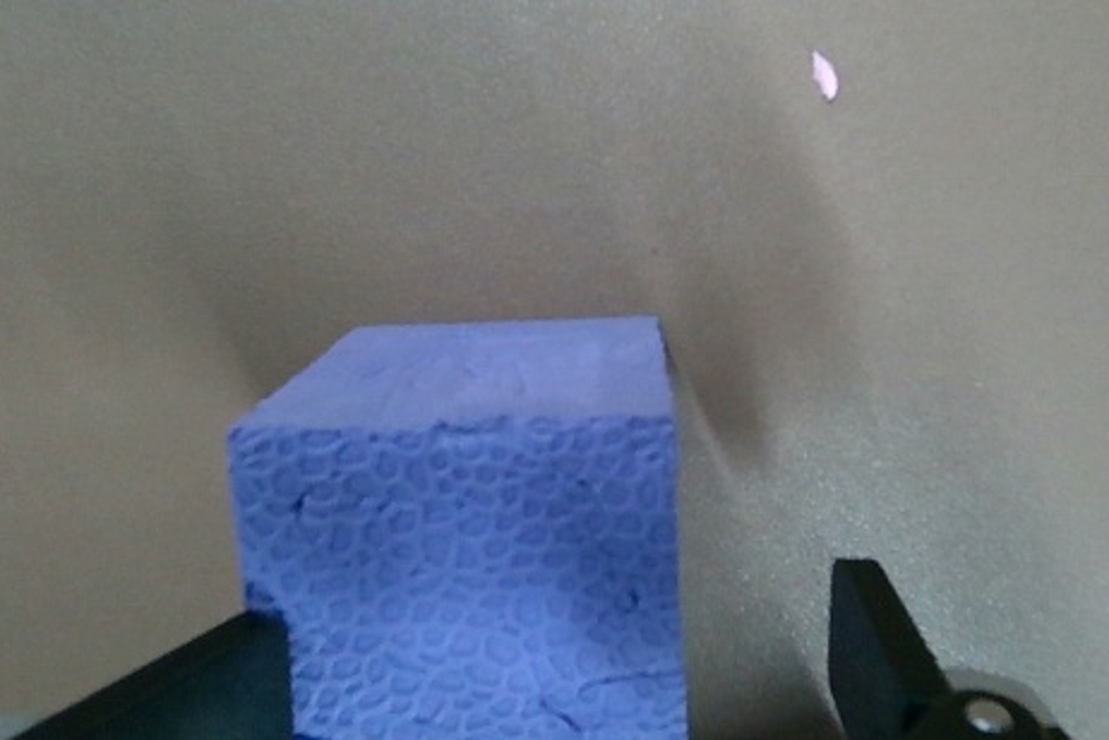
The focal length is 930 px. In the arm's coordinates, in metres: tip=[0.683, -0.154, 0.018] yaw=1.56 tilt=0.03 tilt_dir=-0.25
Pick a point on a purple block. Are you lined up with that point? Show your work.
Purple block: at (481, 568)
Going straight down, the gripper lands at: (558, 605)
Offset right in the picture ≈ -0.006 m
Offset up in the picture ≈ 0.026 m
Picture right, in the arm's axes = (cos(yaw), sin(yaw)) = (cos(1.56), sin(1.56)) = (0.011, 1.000)
Picture up, in the arm's axes = (-sin(yaw), cos(yaw)) = (-1.000, 0.011)
Move = offset right * picture right + offset up * picture up = -0.006 * (0.011, 1.000) + 0.026 * (-1.000, 0.011) = (-0.026, -0.006) m
New position = tip + move = (0.683, -0.154) + (-0.026, -0.006) = (0.657, -0.160) m
Distance to move = sqrt((-0.026)^2 + (-0.006)^2) = 0.027 m
Lined up (within 0.02 m)? 0.027 >= 0.02, so no
